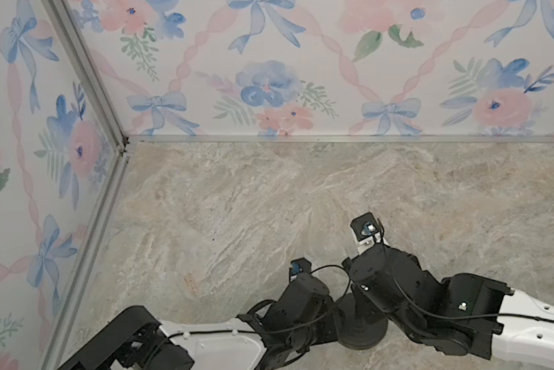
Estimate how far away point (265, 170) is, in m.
1.175
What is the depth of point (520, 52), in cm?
107.5
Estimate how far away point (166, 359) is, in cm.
49.9
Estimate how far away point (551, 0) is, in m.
0.984
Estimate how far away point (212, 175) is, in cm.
115.8
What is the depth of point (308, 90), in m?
1.156
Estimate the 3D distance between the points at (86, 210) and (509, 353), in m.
0.993
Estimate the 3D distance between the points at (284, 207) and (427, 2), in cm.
52.9
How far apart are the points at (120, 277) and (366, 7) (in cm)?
74.2
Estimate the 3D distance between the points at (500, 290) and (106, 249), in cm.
82.4
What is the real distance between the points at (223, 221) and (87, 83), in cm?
43.3
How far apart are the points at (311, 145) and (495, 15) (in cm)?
50.8
